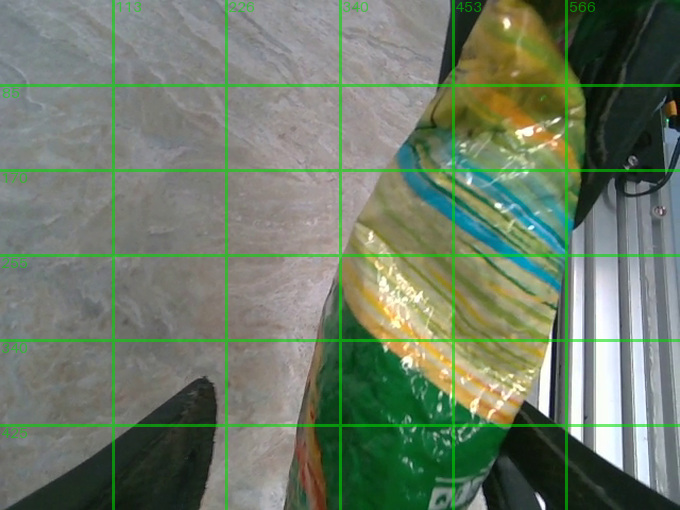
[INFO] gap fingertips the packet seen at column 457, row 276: 4.4cm
